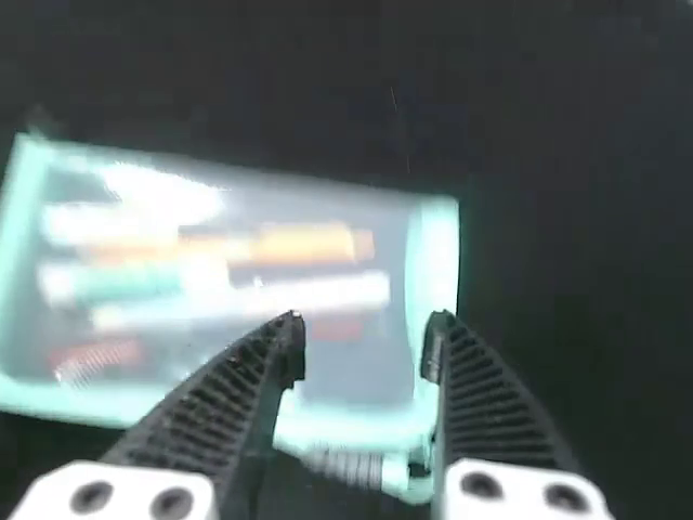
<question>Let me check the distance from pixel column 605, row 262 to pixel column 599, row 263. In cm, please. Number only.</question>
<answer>0.4</answer>
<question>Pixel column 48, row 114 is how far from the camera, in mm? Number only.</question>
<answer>271</answer>
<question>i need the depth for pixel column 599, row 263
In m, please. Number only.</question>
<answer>0.279</answer>
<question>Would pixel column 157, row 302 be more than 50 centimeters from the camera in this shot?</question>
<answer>Nope</answer>
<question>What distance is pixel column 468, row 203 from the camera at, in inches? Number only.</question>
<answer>11.1</answer>
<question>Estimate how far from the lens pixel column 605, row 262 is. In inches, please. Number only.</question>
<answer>11.0</answer>
